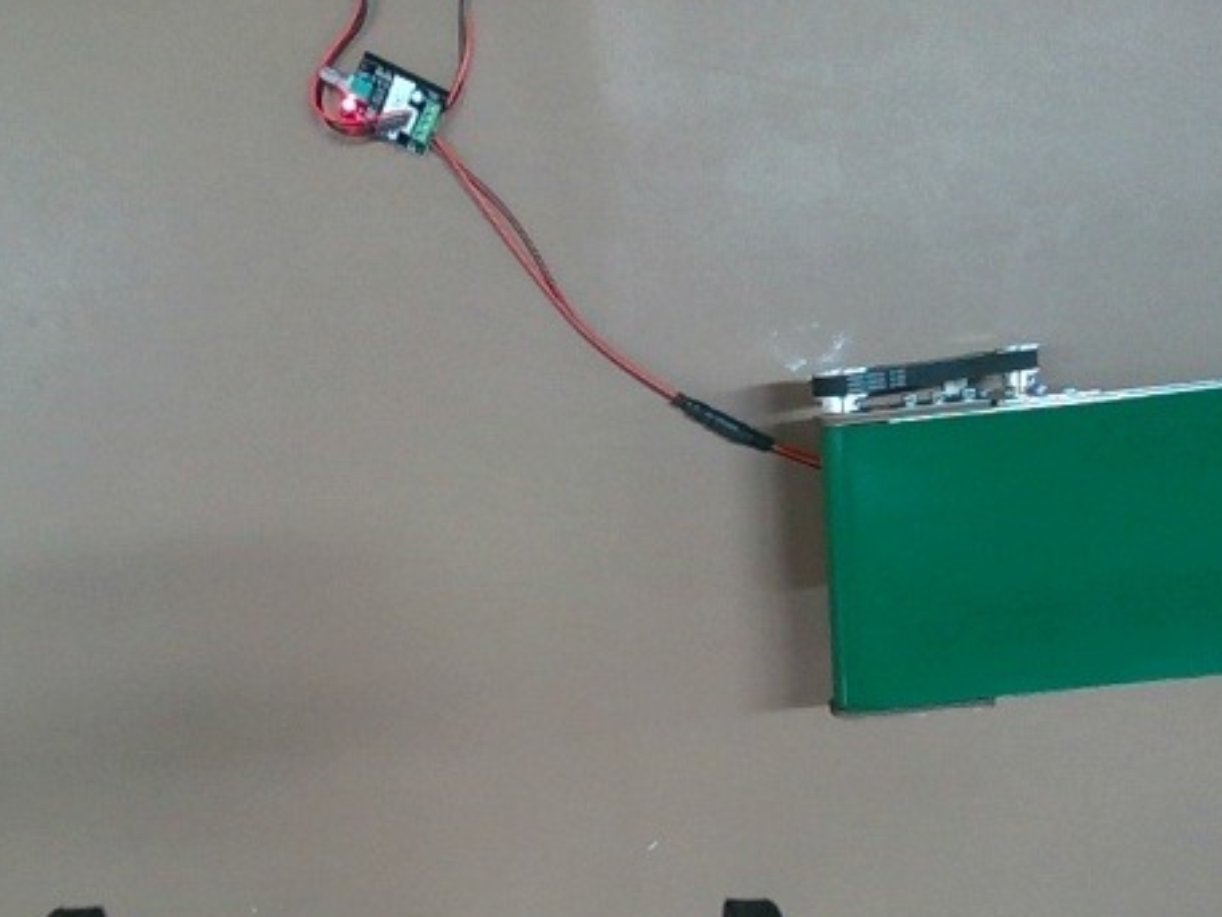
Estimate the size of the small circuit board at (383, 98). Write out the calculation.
Actual size: about 5.0 cm
Edges: (349, 82), (436, 124)
Apparent size = sqrt((436 - 349)^2 + (124 - 82)^2) = 97 px
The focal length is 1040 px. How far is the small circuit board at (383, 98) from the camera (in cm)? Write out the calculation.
Distance = focal length * actual size / apparent size = 1040 * 5.0 / 97 = 53.6 cm
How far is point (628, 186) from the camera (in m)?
0.553
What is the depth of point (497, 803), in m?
0.625
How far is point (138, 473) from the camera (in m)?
0.589
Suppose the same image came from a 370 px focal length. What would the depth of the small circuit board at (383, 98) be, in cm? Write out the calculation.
Distance = focal length * actual size / apparent size = 370 * 5.0 / 97 = 19.1 cm
